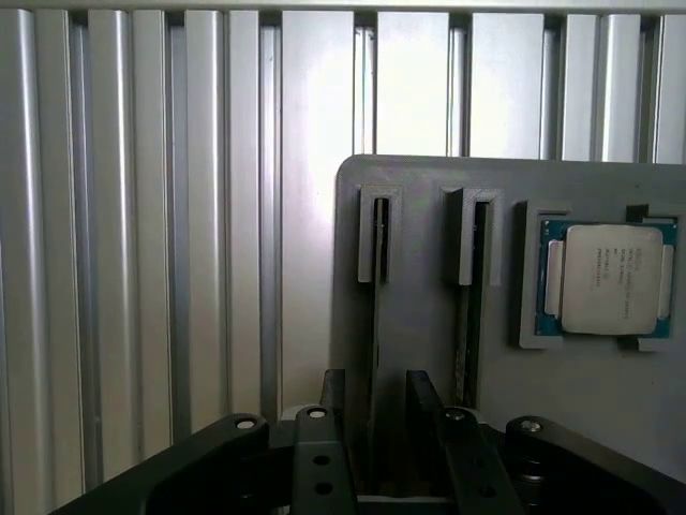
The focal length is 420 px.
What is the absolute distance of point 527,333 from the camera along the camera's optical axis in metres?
0.17

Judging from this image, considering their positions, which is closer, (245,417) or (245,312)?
(245,417)

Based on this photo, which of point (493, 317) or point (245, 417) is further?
point (493, 317)

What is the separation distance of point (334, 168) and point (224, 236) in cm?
5.6

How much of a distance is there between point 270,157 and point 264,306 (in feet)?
0.21

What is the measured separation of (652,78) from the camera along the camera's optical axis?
178 mm

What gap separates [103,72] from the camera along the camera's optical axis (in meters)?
0.18

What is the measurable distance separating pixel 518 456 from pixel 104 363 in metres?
0.17

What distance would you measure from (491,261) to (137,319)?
0.15 meters

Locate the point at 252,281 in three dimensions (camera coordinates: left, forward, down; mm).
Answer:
(39, 182, 8)

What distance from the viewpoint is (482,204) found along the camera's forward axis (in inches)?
5.92

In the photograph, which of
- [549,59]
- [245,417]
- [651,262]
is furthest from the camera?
[549,59]

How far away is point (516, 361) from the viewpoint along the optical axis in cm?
17.5

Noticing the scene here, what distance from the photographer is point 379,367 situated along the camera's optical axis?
0.18 meters

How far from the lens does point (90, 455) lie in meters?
0.18

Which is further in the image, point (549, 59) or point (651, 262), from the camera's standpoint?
point (549, 59)

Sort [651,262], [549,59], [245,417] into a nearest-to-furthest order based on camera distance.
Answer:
1. [245,417]
2. [651,262]
3. [549,59]

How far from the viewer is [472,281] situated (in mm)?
154

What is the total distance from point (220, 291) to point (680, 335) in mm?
195

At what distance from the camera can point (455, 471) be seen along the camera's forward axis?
80mm

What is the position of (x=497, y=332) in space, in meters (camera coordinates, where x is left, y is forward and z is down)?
(-0.065, 0.175, 0.029)

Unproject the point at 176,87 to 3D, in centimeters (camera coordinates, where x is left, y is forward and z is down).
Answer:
(7.1, 18.0, -7.5)
